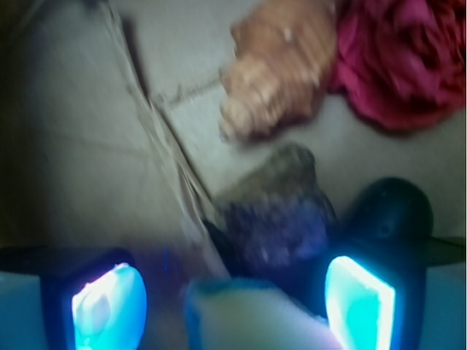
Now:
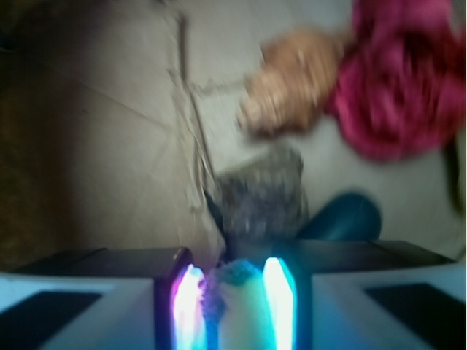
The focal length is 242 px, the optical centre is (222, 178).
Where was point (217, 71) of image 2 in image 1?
[183, 72]
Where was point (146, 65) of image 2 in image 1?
[98, 86]
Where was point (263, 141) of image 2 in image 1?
[260, 143]
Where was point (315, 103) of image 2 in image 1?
[316, 84]
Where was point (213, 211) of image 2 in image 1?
[218, 241]
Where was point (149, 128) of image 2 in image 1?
[121, 160]
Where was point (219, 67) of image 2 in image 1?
[185, 66]
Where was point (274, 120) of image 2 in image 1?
[268, 119]
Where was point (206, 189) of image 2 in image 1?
[204, 217]
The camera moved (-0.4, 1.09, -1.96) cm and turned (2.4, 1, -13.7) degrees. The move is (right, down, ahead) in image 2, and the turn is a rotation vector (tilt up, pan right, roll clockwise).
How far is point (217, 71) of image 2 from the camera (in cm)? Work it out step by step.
Match in image 1: (183, 72)
Lens distortion: small
Corrected for the turn = (183, 72) rotated by (-2.4, -1, 13.7) degrees = (204, 77)
Parallax in x = 204 − 217 = -13 px
Pixels from centre = 204 − 222 = -18 px
Depth = (focal length × move right − pixels from centre × move ahead) ÷ parallax = (242 × (-0.4) − (-18) × (-1.96)) ÷ (-13) = (-96.8 − 35.28) ÷ (-13) = -132.08 ÷ (-13) = 10.2 cm
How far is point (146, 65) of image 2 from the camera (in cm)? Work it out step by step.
Match in image 1: (98, 86)
Lens distortion: small
Corrected for the turn = (98, 86) rotated by (-2.4, -1, 13.7) degrees = (119, 70)
Parallax in x = 119 − 146 = -27 px
Pixels from centre = 119 − 222 = -103 px
Depth = (focal length × move right − pixels from centre × move ahead) ÷ parallax = (242 × (-0.4) − (-103) × (-1.96)) ÷ (-27) = (-96.8 − 201.88) ÷ (-27) = -298.68 ÷ (-27) = 11.1 cm
